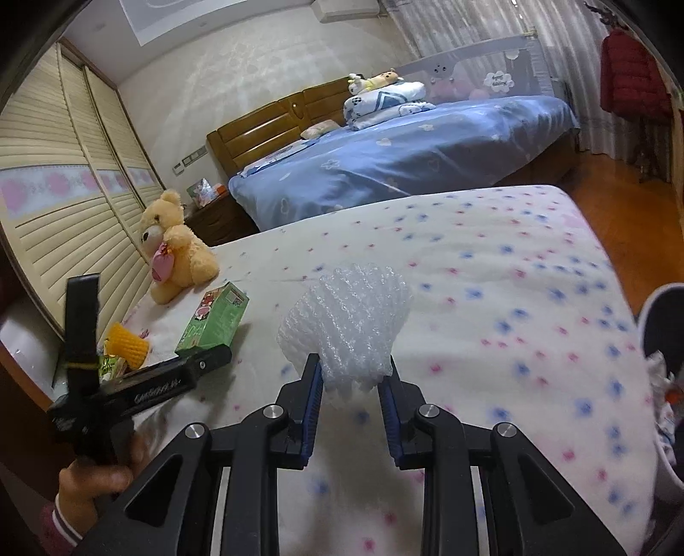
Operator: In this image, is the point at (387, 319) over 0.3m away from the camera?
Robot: no
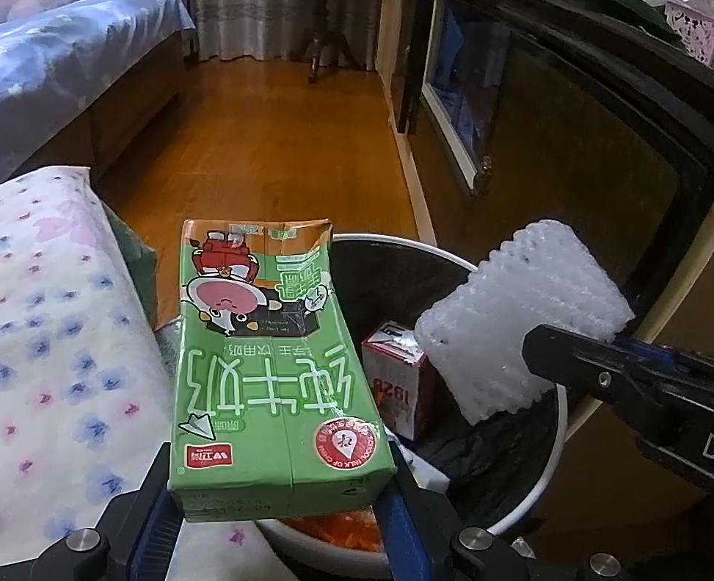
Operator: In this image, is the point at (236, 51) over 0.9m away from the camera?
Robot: yes
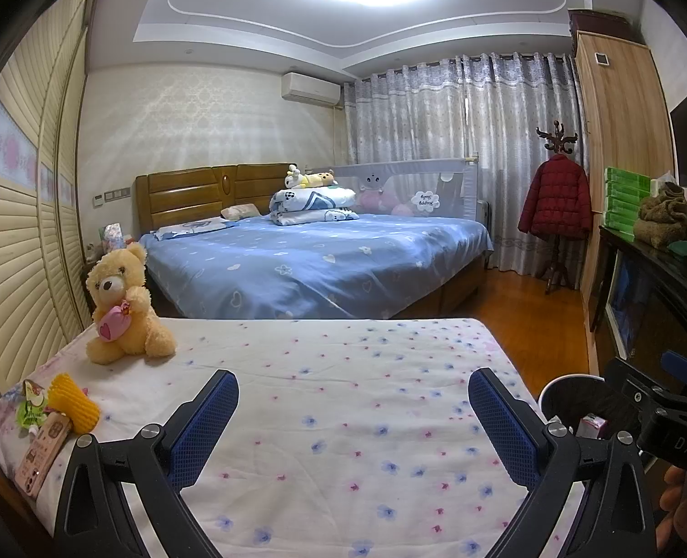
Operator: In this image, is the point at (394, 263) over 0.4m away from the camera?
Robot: yes
